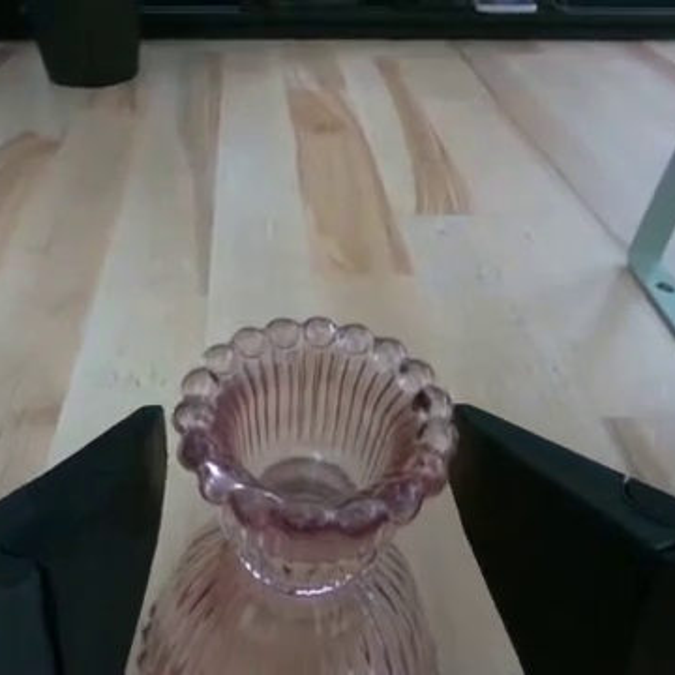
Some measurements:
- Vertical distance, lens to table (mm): 153
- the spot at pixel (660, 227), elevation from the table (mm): 19
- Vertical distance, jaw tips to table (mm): 66
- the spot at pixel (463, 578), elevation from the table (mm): 0
